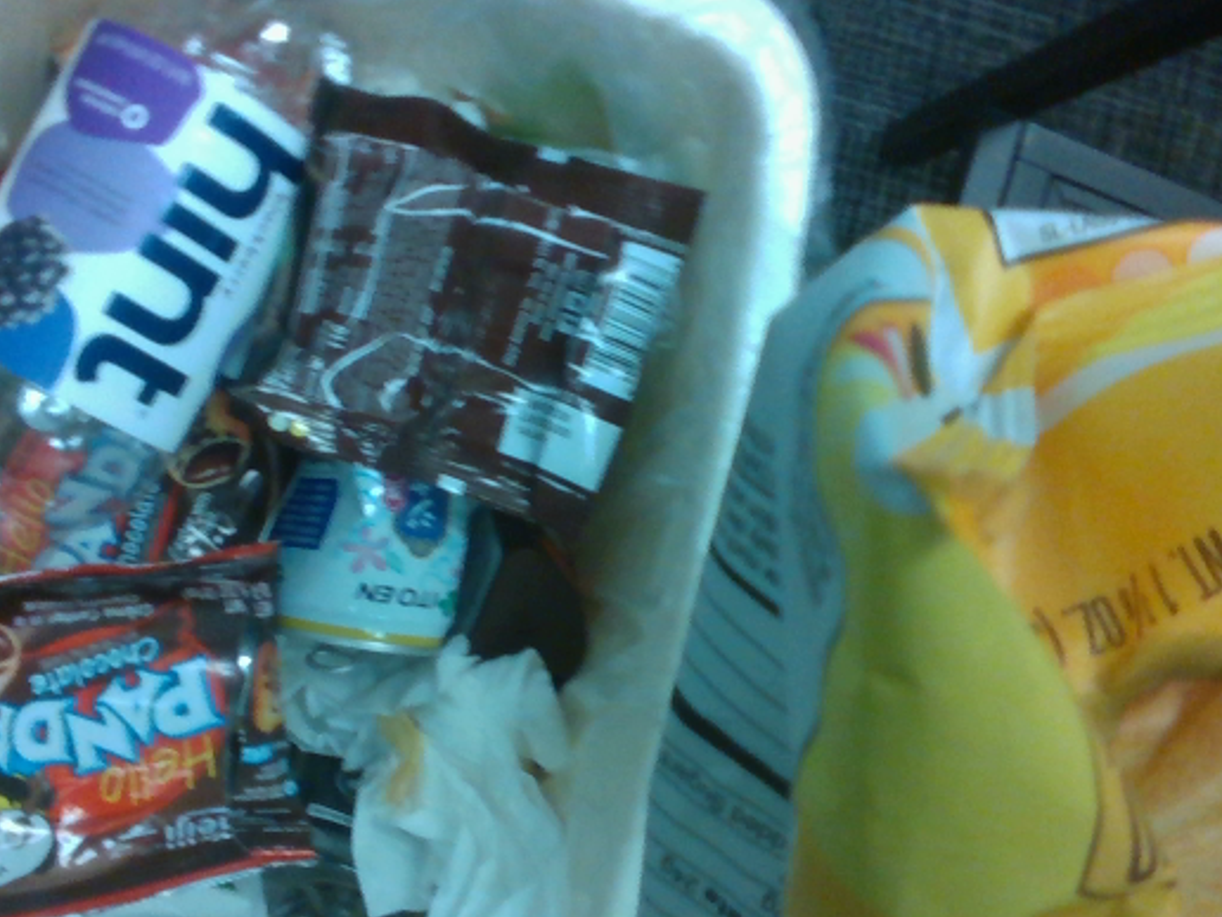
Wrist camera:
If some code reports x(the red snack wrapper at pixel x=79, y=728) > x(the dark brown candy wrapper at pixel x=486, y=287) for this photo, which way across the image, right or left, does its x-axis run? left
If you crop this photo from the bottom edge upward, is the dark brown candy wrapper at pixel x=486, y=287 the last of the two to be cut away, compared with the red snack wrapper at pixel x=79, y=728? yes
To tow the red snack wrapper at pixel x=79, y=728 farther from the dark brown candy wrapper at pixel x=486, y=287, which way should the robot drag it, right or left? left
